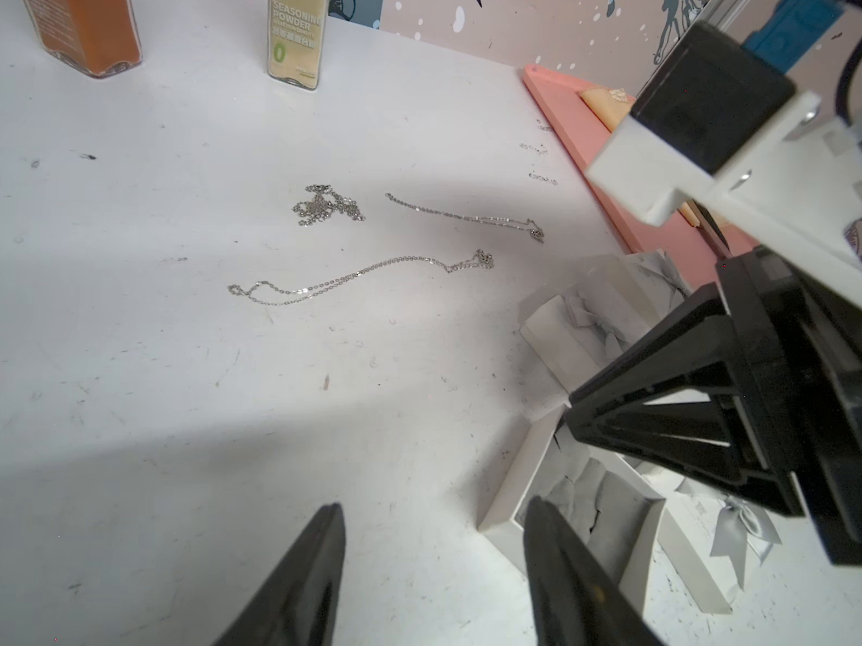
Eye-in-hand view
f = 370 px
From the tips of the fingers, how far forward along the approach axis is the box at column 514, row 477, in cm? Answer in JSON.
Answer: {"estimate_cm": 7.7}
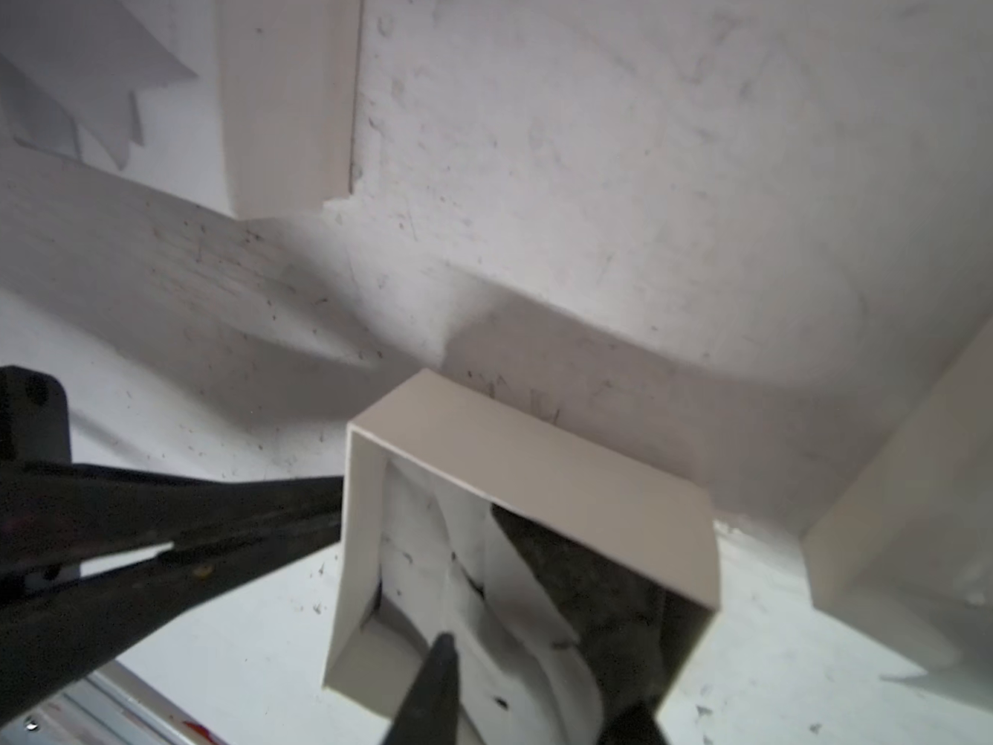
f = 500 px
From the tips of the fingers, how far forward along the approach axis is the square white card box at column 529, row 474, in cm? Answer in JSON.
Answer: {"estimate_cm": 1.4}
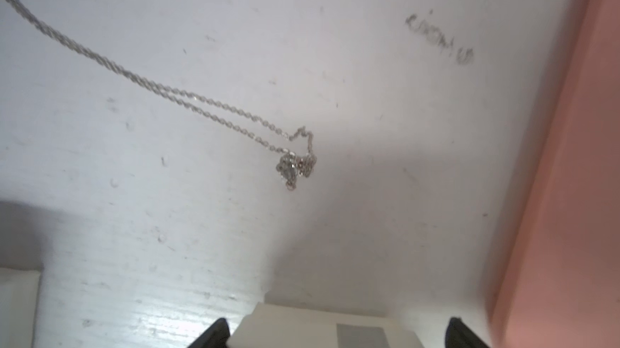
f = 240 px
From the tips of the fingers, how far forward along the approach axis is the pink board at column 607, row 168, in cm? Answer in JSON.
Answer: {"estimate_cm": 5.6}
